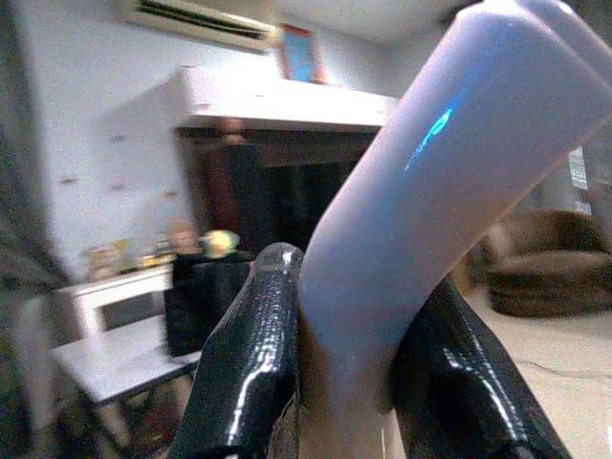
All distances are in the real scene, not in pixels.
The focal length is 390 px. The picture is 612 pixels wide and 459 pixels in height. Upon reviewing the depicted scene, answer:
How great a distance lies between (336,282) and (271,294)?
0.038 ft

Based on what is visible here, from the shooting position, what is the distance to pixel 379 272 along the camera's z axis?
6.1 cm

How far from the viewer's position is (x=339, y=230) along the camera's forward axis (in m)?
0.06

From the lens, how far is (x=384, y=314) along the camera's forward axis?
0.06m

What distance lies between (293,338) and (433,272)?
0.03 meters

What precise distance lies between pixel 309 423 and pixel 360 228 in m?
0.04

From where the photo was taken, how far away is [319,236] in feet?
0.22

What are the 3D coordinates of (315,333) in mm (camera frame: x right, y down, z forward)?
(2, 19, 68)

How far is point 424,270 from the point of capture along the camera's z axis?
6.1 centimetres

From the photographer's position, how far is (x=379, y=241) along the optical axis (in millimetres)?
60

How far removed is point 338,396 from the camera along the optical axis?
7.2 cm

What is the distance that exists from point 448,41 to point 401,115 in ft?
0.05

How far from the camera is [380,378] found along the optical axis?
0.07 metres

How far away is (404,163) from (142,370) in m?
1.05

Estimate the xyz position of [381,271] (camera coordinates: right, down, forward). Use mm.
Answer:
(12, 7, 61)

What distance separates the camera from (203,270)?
0.92 meters

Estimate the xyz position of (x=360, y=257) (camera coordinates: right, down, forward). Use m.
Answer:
(0.009, 0.005, 0.062)
